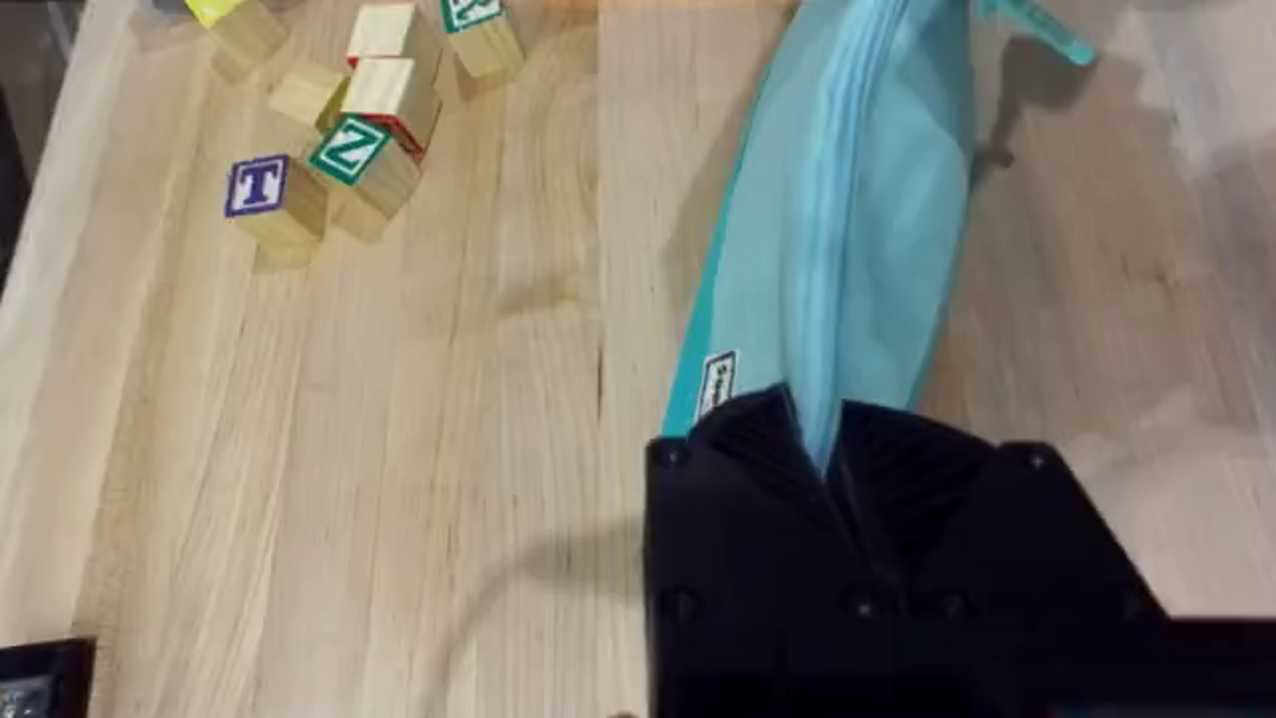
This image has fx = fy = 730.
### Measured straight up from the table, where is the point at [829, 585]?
17.2 cm

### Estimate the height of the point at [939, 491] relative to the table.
14.8 cm

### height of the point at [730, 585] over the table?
17.4 cm

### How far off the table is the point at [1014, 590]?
16.9 cm

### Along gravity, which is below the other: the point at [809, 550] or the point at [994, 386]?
the point at [994, 386]

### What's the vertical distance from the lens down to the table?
27.2 cm

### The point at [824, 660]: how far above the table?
18.4 cm

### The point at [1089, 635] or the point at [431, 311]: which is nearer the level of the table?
the point at [431, 311]

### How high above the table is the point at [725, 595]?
17.6 cm

